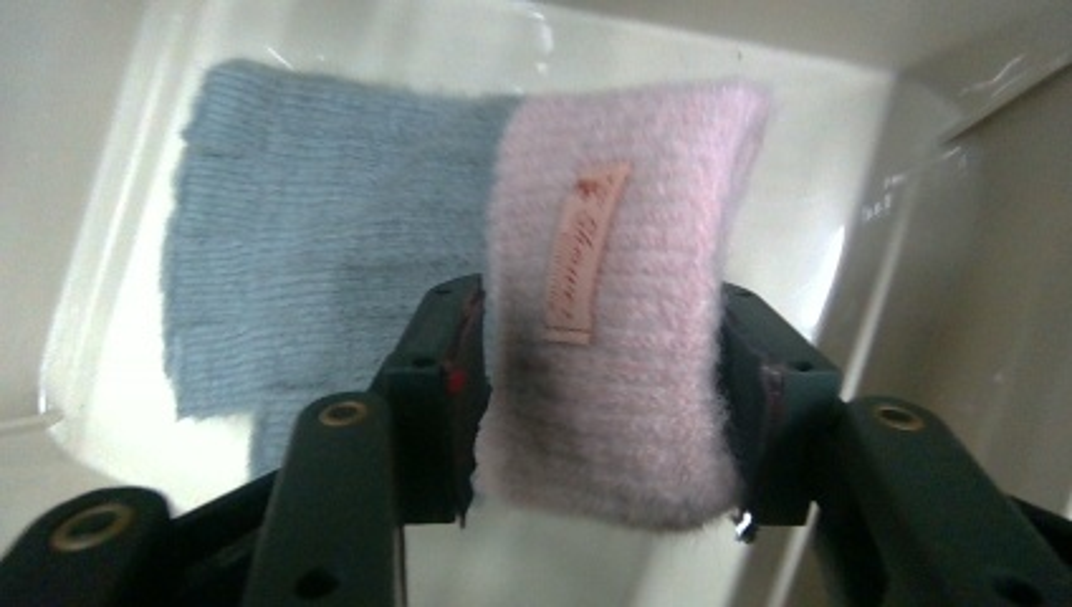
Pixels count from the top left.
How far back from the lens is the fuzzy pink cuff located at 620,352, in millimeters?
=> The fuzzy pink cuff located at 620,352 sits about 91 mm away.
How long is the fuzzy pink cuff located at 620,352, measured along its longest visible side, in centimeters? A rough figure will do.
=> About 8 cm, I think.
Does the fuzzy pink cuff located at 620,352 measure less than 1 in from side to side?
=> No
